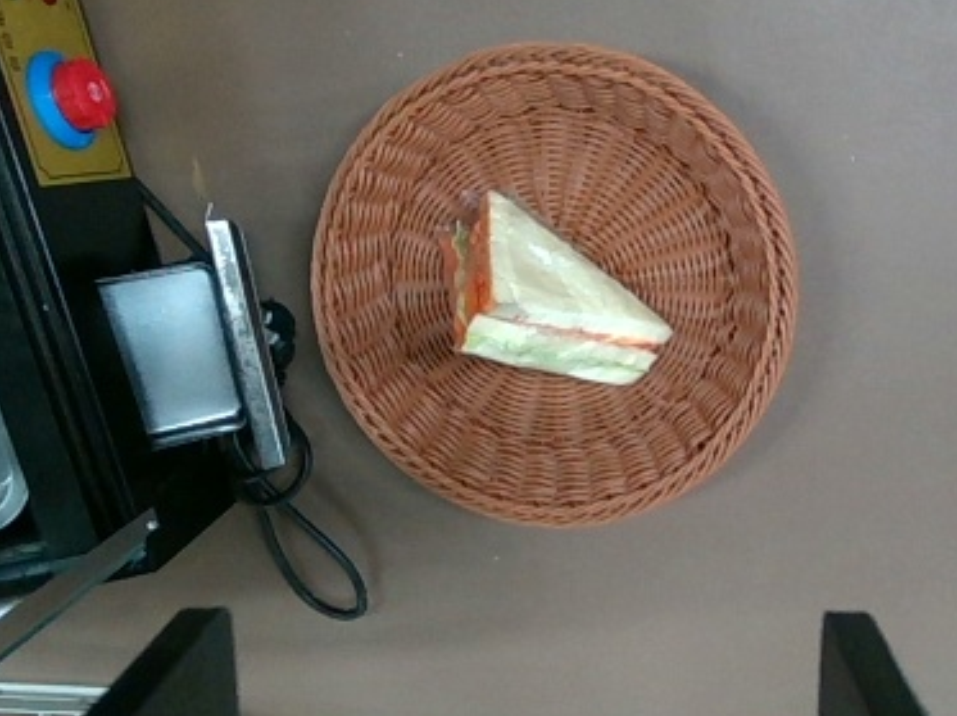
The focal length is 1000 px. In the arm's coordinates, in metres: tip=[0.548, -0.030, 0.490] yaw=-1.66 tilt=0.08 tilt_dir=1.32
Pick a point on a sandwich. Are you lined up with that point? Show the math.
Sandwich: at (537, 306)
Where the gripper would land: (646, 274)
Gap right in the image ≈ -0.054 m
Gap up in the image ≈ -0.005 m
Image right, in the arm's axes = (cos(yaw), sin(yaw)) = (cos(-1.66), sin(-1.66)) = (-0.089, -0.996)
Image up, in the arm's axes = (-sin(yaw), cos(yaw)) = (0.996, -0.089)
Move = gap right × image right + gap up × image up = -0.054 × (-0.089, -0.996) + (-0.005) × (0.996, -0.089) = (0.000, 0.054) m
Target = tip + move = (0.548, -0.030) + (0.000, 0.054) = (0.548, 0.024) m
Distance to move = √(0.000² + 0.054²) = 0.054 m
Lined up (within 0.02 m)? 0.054 ≥ 0.02, so no
